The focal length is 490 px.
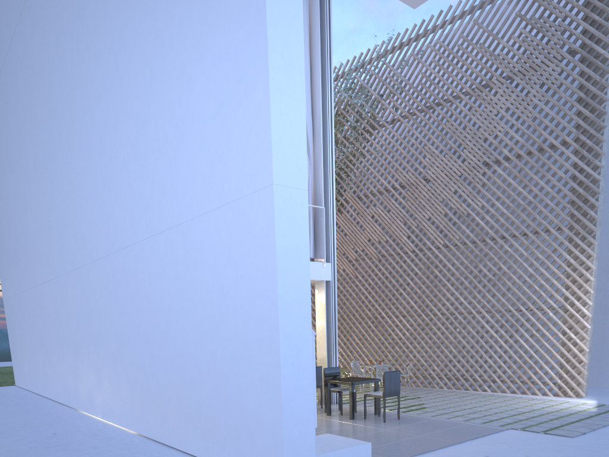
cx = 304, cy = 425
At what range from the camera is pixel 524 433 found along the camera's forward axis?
348 cm

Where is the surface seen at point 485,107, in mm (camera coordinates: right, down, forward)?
(1927, -3381, 5206)

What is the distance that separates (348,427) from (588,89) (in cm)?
398

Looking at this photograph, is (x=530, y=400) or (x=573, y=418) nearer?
(x=573, y=418)

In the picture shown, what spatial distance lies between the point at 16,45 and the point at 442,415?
18.6 ft

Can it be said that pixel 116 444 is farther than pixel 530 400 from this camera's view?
No

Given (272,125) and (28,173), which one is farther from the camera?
(28,173)

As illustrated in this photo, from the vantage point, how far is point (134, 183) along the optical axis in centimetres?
322

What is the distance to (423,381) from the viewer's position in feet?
20.3

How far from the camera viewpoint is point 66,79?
3968 mm

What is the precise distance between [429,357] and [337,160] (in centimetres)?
298

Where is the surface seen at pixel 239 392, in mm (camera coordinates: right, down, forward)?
(-341, -172, 2562)

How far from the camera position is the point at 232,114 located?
2.25 m

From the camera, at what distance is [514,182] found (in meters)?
5.07

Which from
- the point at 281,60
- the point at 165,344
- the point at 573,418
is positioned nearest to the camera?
the point at 281,60

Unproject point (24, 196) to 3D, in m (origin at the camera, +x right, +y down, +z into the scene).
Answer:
(-3.27, -2.68, 5.71)

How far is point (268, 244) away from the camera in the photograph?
2.18m

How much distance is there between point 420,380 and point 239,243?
16.8 ft

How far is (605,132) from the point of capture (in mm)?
4560

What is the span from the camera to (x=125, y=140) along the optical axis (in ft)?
10.6

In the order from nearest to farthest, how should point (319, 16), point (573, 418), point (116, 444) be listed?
point (116, 444) → point (573, 418) → point (319, 16)

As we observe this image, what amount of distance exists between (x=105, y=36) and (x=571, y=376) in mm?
4927

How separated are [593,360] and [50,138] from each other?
20.3 feet
